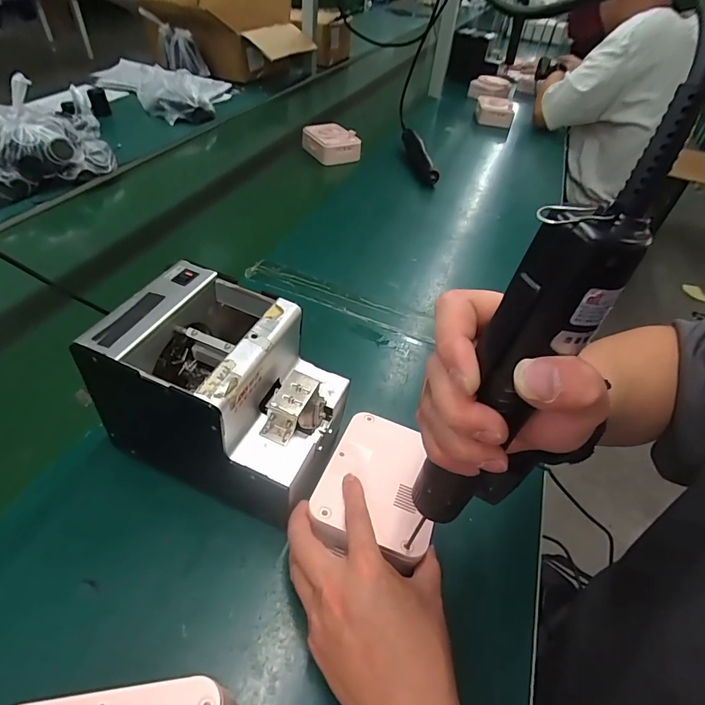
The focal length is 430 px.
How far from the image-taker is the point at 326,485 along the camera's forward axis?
355mm

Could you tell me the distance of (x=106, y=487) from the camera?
0.377 meters

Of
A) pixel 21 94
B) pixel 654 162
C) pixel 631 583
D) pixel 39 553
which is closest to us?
pixel 654 162

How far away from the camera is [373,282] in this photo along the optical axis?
0.640 meters

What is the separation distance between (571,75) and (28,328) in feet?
4.483

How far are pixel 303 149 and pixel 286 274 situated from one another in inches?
19.91

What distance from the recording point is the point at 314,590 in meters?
0.284

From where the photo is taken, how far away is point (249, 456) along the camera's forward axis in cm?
33.7

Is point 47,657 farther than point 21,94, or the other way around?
point 21,94

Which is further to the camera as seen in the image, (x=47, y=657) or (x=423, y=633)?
(x=47, y=657)

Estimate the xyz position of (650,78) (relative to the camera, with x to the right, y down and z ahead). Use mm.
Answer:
(763, -702, 1106)

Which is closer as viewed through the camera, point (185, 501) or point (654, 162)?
point (654, 162)

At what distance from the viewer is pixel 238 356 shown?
1.049ft

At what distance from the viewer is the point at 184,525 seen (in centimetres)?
37.0

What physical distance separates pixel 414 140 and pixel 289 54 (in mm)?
601

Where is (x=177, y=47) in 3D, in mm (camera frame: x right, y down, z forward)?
(-493, -856, 1213)

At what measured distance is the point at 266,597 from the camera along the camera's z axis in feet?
1.131

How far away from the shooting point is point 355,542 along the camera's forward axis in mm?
290

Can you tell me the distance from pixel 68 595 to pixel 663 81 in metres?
1.562

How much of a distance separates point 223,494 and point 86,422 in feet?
0.533

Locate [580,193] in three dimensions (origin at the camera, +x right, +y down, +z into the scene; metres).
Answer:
(0.712, -0.499, 1.350)

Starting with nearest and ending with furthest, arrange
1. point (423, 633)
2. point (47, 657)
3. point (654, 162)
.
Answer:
point (654, 162) → point (423, 633) → point (47, 657)

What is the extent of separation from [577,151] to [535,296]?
4.469 feet
